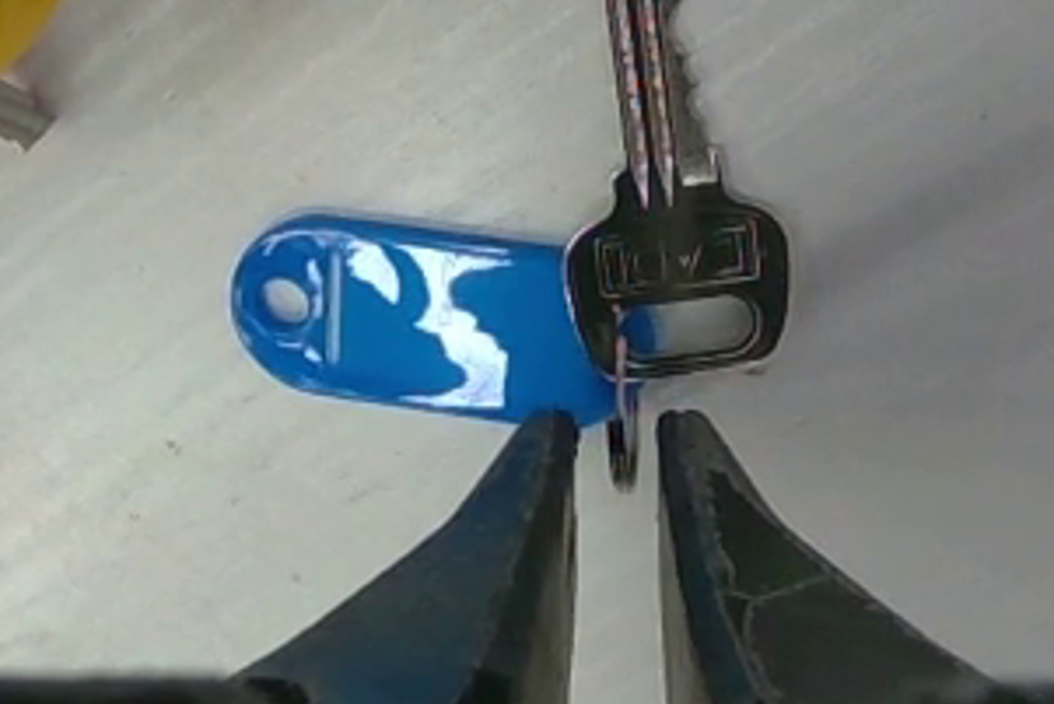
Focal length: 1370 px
Query: Figure out the length of the blue-tagged key. In cm, please. Say it as you would aloud.
Result: four centimetres
Query: How far is the blue-tagged key from me, looking through this camera (cm)? Say it as you would aloud.
Result: sixteen centimetres
